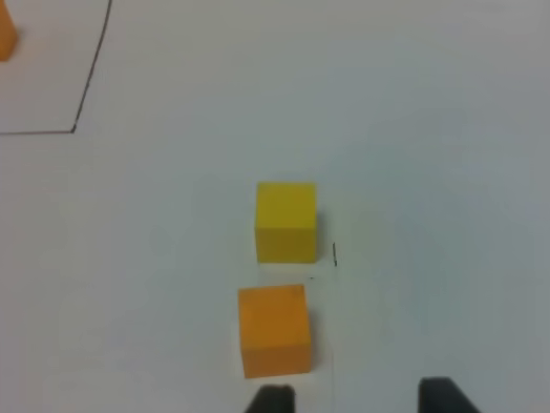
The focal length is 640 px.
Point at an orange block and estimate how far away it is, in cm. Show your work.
Location: (273, 329)
Opposite edges: (271, 286), (278, 376)
Size in the image = √((278 − 271)² + (376 − 286)²) = 90 px
True size ≈ 5.2 cm
Depth = focal length × true size ÷ size in the image = 640 × 5.2 ÷ 90 = 37.0 cm
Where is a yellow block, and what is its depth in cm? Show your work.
Location: (287, 221)
Opposite edges: (286, 183), (286, 263)
Size in the image = 263 − 183 = 80 px
True size ≈ 5.2 cm
Depth = focal length × true size ÷ size in the image = 640 × 5.2 ÷ 80 = 41.6 cm
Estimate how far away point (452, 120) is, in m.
0.523
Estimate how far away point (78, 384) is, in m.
0.365
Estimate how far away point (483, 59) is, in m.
0.576
